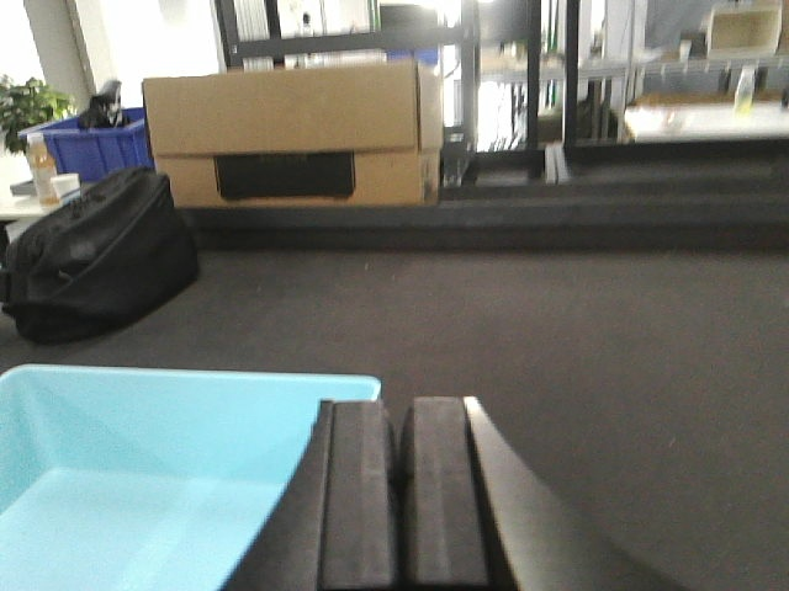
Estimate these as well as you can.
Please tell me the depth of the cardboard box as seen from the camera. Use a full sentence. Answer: The camera is separated from the cardboard box by 98.3 cm.
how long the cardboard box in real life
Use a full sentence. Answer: The span of the cardboard box along its longest direction is 49.4 cm.
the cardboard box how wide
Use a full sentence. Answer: The real width of the cardboard box is roughly 21.4 cm.
